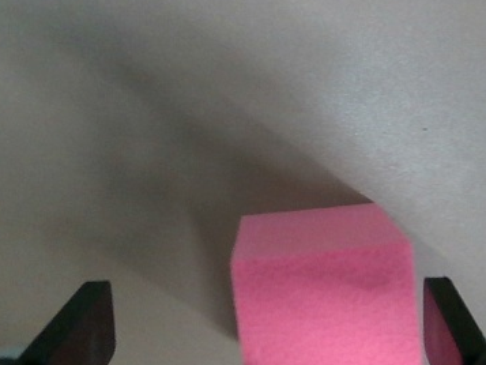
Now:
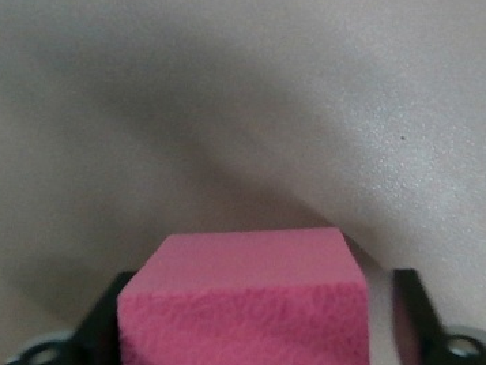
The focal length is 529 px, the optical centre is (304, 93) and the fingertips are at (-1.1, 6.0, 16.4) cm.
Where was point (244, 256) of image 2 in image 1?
[311, 228]
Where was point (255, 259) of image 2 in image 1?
[321, 230]
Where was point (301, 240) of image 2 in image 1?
[351, 215]
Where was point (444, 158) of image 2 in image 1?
[458, 144]
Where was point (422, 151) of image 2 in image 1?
[441, 139]
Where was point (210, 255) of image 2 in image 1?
[284, 229]
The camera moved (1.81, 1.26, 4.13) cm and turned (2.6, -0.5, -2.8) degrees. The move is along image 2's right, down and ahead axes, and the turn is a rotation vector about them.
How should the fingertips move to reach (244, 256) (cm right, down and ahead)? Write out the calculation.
In image 1: (311, 228)
Lens distortion: small
With the camera's turn undone = (311, 228) rotated by (-2.6, 0.5, 2.8) degrees = (308, 254)
Disparity in x = 308 − 244 = 64 px
Pixels from centre = 308 − 304 = 4 px
Depth = (focal length × move right − pixels from centre × move ahead) ÷ disparity = (529 × 1.81 − 4 × 4.13) ÷ 64 = (957.49 − 16.52) ÷ 64 = 940.97 ÷ 64 = 14.7 cm
Right of the camera = (x − centre x) × depth ÷ focal length = (244 − 304) × 14.7 ÷ 529 = -1.7 cm
Down from the camera = (y − centre y) × depth ÷ focal length = (256 − 93) × 14.7 ÷ 529 = 4.5 cm
From the fingertips = (right, down, depth) − fingertips = (-1.7, 4.5, 14.7) − (-1.1, 6.0, 16.4) = (-0.6, -1.5, -1.7) cm
Between the fingers? maybe
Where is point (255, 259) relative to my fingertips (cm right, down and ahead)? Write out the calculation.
In image 1: (321, 230)
Lens distortion: small
With the camera's turn undone = (321, 230) rotated by (-2.6, 0.5, 2.8) degrees = (318, 257)
Disparity in x = 318 − 255 = 63 px
Pixels from centre = 318 − 304 = 14 px
Depth = (focal length × move right − pixels from centre × move ahead) ÷ disparity = (529 × 1.81 − 14 × 4.13) ÷ 63 = (957.49 − 57.82) ÷ 63 = 899.67 ÷ 63 = 14.3 cm
Right of the camera = (x − centre x) × depth ÷ focal length = (255 − 304) × 14.3 ÷ 529 = -1.3 cm
Down from the camera = (y − centre y) × depth ÷ focal length = (259 − 93) × 14.3 ÷ 529 = 4.5 cm
From the fingertips = (right, down, depth) − fingertips = (-1.3, 4.5, 14.3) − (-1.1, 6.0, 16.4) = (-0.2, -1.5, -2.1) cm
Between the fingers? maybe
